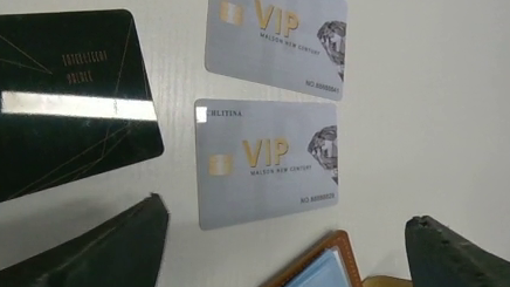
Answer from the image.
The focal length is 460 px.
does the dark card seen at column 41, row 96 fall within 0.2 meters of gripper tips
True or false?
True
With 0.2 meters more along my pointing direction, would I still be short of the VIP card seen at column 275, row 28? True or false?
False
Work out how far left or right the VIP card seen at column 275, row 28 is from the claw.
Should be 0.008 meters left.
